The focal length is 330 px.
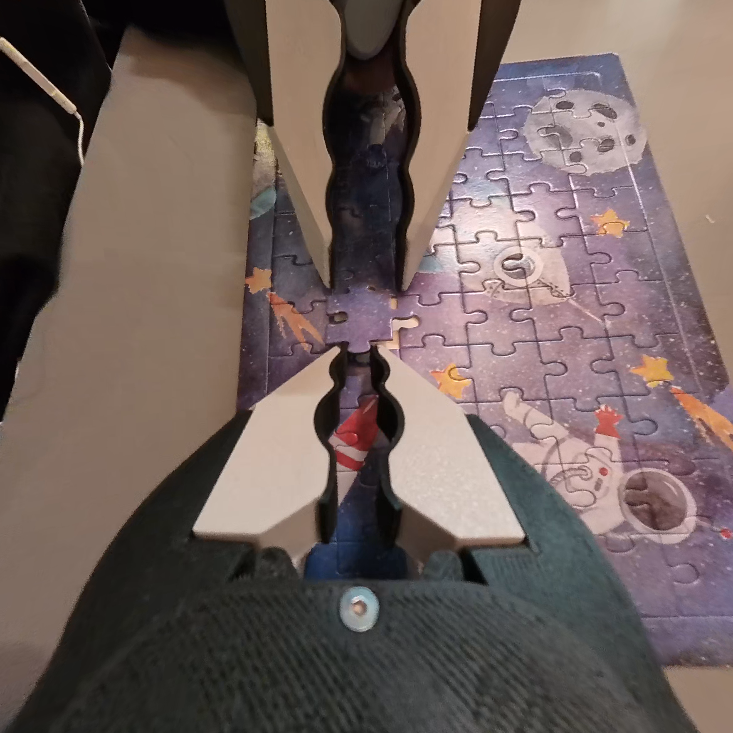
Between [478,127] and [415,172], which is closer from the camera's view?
[415,172]

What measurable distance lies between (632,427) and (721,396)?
4.1 cm

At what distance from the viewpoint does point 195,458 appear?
0.078 meters

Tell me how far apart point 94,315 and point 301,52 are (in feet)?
0.500

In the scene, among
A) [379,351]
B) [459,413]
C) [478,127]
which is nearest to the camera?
[459,413]

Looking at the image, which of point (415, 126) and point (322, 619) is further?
point (415, 126)

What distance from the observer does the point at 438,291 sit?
16.5cm

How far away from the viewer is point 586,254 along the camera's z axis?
0.549ft

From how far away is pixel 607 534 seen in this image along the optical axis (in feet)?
0.426

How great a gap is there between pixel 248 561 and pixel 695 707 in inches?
6.53

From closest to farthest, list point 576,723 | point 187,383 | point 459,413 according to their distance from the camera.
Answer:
point 576,723, point 459,413, point 187,383

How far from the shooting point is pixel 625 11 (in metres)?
0.217

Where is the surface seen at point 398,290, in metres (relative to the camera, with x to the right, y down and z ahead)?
(0.016, -0.037, 0.166)

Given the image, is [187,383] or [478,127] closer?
[187,383]

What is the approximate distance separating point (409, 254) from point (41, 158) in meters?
0.209

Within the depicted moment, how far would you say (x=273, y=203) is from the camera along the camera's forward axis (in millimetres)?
186

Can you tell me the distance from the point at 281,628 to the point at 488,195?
0.200 m

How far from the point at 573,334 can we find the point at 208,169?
0.706 ft

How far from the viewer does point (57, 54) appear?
196 millimetres

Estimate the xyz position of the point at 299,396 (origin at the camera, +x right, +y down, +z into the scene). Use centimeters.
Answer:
(-2.0, 0.9, 10.0)

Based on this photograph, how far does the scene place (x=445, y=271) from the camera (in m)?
0.168

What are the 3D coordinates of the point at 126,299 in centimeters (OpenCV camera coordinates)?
(-12.4, -3.4, 17.2)

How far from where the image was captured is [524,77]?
0.204 m
